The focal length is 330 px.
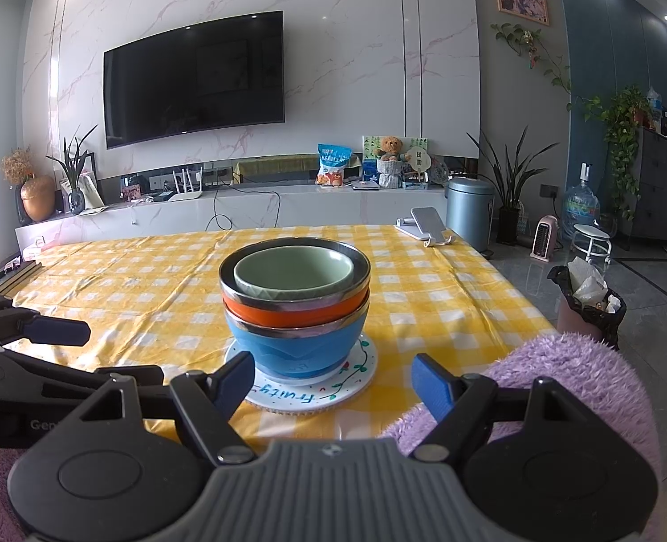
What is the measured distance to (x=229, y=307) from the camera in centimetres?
25.2

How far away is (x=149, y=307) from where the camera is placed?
0.439m

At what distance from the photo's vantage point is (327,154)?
1.859 m

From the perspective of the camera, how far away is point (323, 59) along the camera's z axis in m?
1.659

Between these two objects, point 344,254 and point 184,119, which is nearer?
point 344,254

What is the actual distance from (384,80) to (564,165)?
141.6 cm

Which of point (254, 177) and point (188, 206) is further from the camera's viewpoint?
point (254, 177)

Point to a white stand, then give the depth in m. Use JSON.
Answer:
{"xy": [425, 226], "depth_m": 0.659}

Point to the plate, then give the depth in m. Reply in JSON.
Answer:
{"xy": [295, 395], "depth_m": 0.269}

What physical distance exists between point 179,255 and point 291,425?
0.497m

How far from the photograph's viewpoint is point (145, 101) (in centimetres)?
161.5

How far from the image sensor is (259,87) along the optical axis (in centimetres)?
163.5

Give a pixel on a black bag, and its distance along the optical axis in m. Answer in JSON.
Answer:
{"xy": [589, 299], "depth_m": 0.742}

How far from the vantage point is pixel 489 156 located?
1873 millimetres

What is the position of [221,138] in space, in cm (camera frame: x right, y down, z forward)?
(-67.3, -79.9, 182.6)

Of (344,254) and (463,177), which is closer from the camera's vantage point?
(344,254)

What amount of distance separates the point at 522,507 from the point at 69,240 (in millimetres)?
2538

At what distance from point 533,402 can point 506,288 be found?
1.484ft

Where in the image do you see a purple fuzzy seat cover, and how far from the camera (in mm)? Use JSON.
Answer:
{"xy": [576, 380], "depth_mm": 130}

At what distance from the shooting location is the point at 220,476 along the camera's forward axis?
0.047 m

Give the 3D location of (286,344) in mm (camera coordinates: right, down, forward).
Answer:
(-35, 53, 238)
